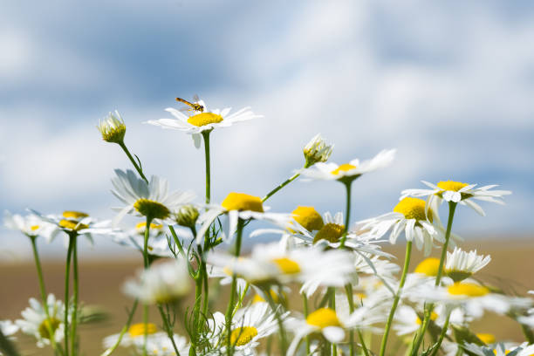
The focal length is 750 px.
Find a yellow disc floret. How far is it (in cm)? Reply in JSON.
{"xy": [243, 202], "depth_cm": 23.4}
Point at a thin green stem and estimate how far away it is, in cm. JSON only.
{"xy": [207, 165], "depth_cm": 26.8}
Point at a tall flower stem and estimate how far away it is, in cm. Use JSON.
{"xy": [43, 291], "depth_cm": 27.3}
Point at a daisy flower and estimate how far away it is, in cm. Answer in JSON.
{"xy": [290, 265], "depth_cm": 19.2}
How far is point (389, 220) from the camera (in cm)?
28.8
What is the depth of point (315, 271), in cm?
18.7
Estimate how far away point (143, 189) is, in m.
0.24
